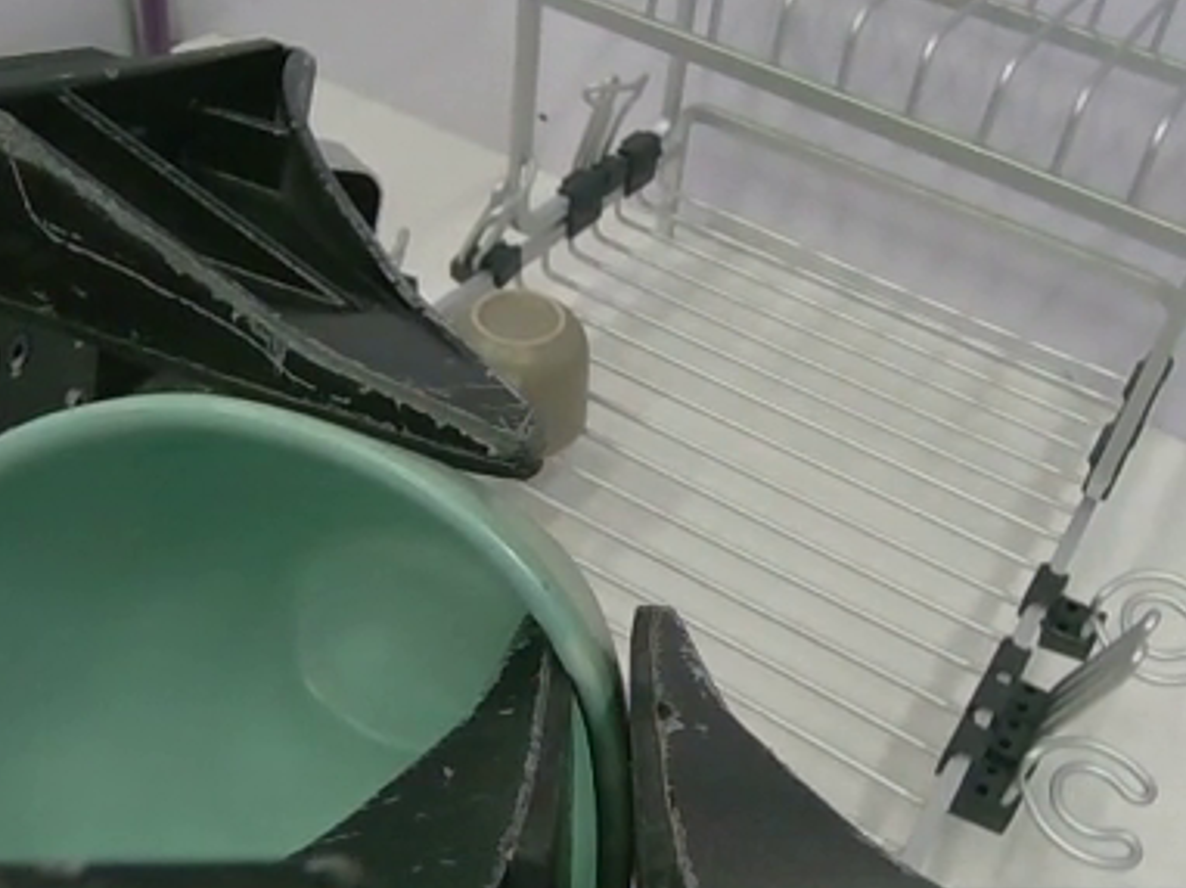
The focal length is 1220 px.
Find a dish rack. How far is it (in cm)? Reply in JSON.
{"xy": [883, 274], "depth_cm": 71.6}
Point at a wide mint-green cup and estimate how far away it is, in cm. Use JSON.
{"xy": [166, 625], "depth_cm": 16.9}
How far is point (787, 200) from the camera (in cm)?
72.2
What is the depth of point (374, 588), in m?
0.174
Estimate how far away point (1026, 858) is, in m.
0.464
